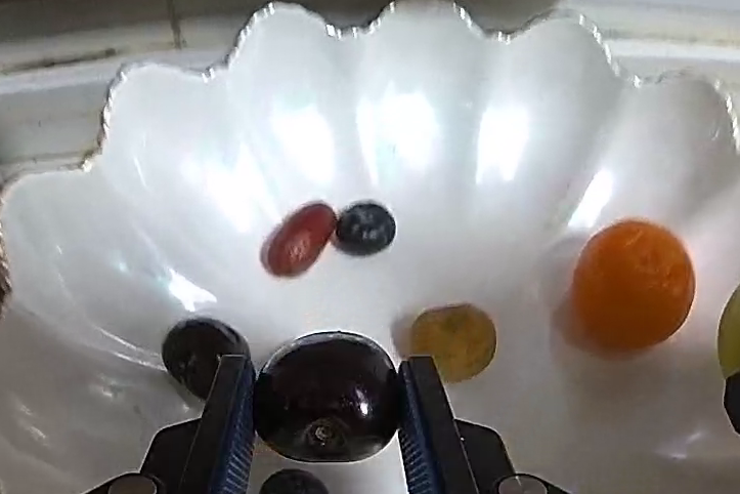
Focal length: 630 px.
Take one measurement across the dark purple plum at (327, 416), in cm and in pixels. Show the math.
Actual span ≈ 2.5 cm
Endpoints: (327, 333), (327, 461)
Span in the image = 461 − 333 = 128 px
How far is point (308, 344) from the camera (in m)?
0.12
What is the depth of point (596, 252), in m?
0.20
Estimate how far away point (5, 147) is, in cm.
28.3
